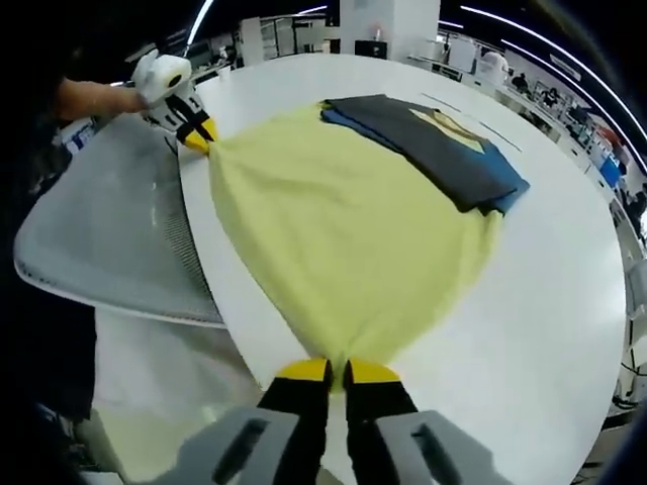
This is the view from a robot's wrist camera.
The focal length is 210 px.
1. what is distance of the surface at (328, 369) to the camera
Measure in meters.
Looks like 0.100m.
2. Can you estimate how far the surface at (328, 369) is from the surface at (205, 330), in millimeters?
roughly 101mm
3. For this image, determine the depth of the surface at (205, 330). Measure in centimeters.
Close to 13.5cm.
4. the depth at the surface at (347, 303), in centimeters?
It's roughly 13.9cm from the lens.
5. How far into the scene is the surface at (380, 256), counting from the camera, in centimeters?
Its depth is about 15.6cm.
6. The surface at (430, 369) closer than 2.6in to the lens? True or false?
False.
